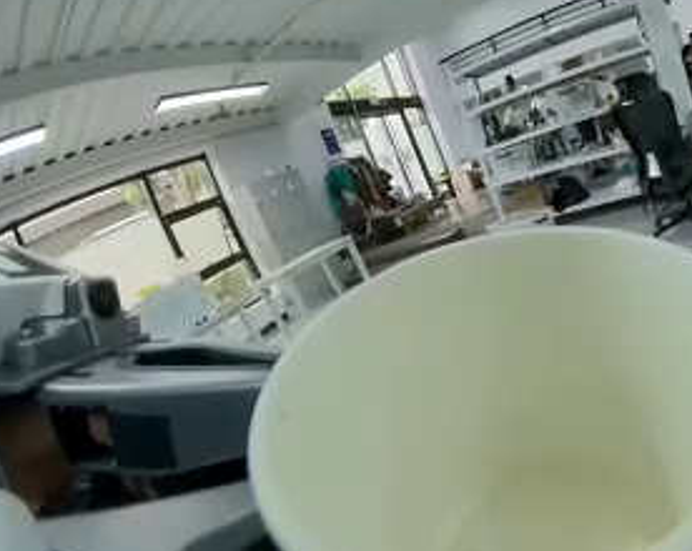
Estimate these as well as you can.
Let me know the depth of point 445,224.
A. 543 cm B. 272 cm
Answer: A
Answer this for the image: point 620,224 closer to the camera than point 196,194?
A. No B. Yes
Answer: B
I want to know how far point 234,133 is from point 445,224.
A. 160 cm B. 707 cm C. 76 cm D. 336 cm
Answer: D
